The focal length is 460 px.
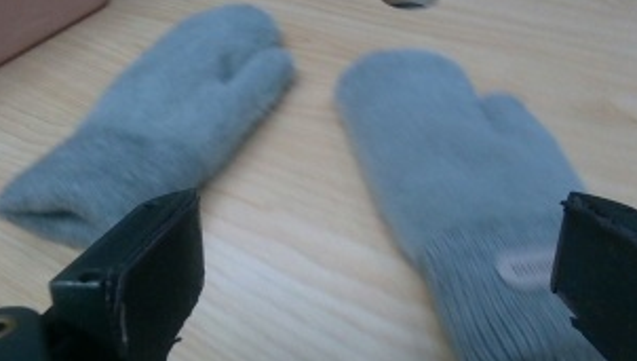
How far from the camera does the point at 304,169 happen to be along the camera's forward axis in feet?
0.853

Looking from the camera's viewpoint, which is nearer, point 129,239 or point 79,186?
point 129,239

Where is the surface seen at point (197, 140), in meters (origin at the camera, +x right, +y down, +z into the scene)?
(-0.063, -0.021, 0.244)

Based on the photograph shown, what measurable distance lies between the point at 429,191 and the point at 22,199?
0.612 ft

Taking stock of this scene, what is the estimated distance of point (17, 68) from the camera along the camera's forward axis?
34.8 centimetres

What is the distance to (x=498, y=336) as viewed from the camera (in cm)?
15.4

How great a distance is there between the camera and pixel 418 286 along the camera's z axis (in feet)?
0.669

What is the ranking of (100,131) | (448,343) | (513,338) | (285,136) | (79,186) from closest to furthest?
(513,338) < (448,343) < (79,186) < (100,131) < (285,136)

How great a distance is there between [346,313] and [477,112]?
127 mm

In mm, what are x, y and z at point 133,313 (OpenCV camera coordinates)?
(-28, 20, 69)

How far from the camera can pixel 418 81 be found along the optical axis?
262 millimetres

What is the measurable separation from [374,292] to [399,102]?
0.106m

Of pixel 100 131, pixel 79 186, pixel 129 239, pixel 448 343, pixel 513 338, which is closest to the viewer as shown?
pixel 129 239

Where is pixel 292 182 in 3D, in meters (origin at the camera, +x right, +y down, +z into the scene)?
(-0.014, 0.001, 0.254)

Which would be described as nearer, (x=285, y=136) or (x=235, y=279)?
(x=235, y=279)

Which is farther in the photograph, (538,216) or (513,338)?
(538,216)

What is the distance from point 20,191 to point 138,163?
0.053 meters

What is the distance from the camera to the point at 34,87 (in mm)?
330

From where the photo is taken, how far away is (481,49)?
338mm

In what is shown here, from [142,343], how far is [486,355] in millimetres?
123

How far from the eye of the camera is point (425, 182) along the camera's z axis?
21.0 centimetres

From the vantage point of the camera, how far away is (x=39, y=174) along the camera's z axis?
0.721 ft

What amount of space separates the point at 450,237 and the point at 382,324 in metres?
0.047
